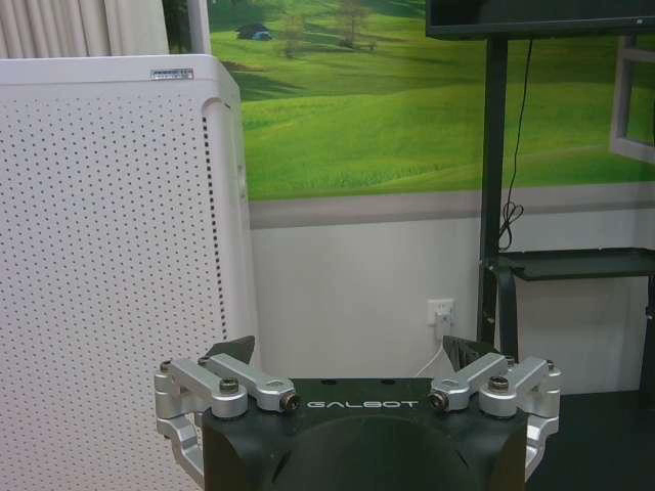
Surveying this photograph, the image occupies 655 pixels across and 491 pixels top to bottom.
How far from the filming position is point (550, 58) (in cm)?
114.4

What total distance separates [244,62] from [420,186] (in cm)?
61.2

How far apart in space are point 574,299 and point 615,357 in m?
0.27

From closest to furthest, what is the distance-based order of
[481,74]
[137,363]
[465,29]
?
[137,363], [465,29], [481,74]

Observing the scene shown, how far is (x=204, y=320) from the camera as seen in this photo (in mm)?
760

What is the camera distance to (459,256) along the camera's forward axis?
125.6 centimetres

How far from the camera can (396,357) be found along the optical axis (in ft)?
4.31

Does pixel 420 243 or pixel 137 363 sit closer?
pixel 137 363

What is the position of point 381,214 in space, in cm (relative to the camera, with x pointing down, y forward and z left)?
(-11.1, 121.6, -15.6)

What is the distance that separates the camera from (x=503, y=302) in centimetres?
102.9

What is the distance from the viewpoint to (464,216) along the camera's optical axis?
4.036ft

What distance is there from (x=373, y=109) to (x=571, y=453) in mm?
1092

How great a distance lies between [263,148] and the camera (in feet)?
3.81

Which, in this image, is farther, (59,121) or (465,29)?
(465,29)

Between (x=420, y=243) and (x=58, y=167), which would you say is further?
(x=420, y=243)

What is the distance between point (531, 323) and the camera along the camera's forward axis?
1.31 metres

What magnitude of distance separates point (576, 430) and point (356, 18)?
1.33 meters

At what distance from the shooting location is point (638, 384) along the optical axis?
1381mm

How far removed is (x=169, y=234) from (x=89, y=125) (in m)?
0.22

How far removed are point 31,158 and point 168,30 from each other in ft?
1.96

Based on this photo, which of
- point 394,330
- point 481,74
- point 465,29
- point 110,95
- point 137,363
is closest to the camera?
point 110,95

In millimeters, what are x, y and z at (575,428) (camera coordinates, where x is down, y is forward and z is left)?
(522, 1179, -726)

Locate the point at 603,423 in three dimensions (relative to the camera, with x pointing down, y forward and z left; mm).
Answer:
(515, 1190, -815)
